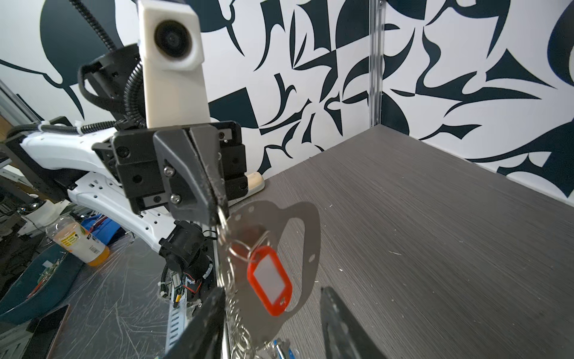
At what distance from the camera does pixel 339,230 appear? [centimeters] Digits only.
49.8
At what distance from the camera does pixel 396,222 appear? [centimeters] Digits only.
47.0
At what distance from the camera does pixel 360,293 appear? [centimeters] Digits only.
38.4
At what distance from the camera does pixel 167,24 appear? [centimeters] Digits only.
12.1
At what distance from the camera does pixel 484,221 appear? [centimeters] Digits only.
41.6
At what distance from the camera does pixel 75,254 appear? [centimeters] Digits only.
60.9
